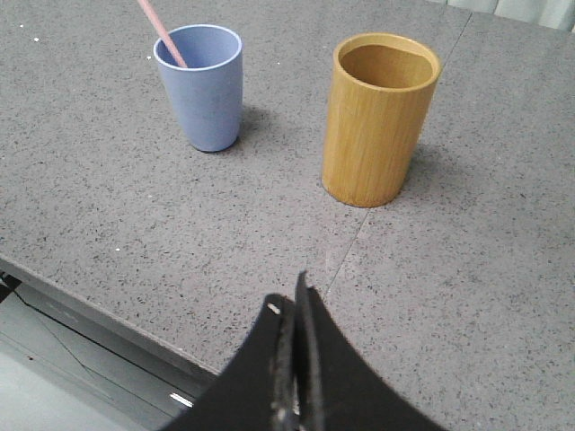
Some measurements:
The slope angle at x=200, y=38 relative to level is 80 degrees.
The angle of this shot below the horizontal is 50 degrees.
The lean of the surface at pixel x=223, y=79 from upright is 4 degrees.
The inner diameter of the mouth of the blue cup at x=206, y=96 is 7.4 cm.
